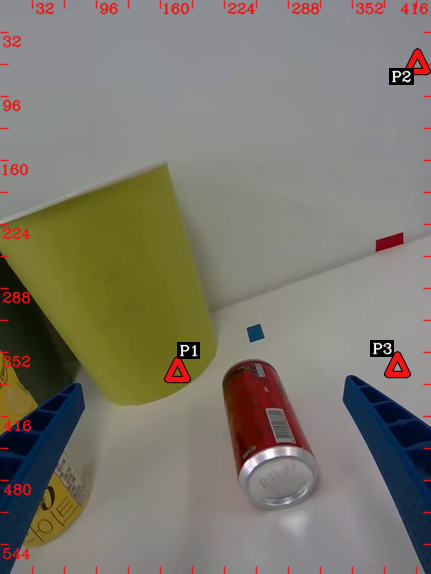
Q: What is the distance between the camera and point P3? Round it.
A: around 32 cm
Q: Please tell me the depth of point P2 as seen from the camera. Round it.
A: around 45 cm
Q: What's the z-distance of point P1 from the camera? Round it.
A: around 38 cm
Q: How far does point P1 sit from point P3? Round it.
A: around 22 cm
